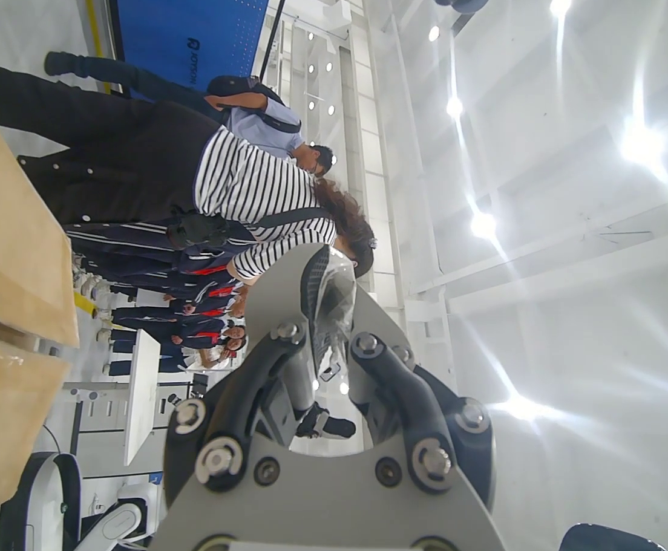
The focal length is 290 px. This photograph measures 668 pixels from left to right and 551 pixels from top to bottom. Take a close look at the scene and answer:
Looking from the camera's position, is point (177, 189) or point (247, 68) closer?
point (177, 189)

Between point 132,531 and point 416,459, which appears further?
point 132,531

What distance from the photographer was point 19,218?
18.4 cm

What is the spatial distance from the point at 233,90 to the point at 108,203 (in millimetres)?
1237

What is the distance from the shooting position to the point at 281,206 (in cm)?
82.7

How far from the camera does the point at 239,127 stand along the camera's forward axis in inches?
64.32

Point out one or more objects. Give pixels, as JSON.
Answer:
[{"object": "clear plastic strip", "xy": [337, 293]}]

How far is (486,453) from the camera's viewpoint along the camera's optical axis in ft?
0.217

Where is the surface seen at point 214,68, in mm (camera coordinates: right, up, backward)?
(-915, 1582, -2094)

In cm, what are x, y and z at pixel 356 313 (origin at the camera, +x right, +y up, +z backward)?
(0.8, -1.4, -11.0)

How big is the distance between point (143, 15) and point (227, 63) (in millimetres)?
588

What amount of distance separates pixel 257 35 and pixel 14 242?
2403 millimetres

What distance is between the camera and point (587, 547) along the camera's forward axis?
36.8cm

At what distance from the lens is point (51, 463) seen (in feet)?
4.063

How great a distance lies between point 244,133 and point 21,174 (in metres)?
1.681

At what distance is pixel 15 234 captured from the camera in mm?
177

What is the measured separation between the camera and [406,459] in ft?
0.205

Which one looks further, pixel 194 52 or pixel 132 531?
pixel 194 52
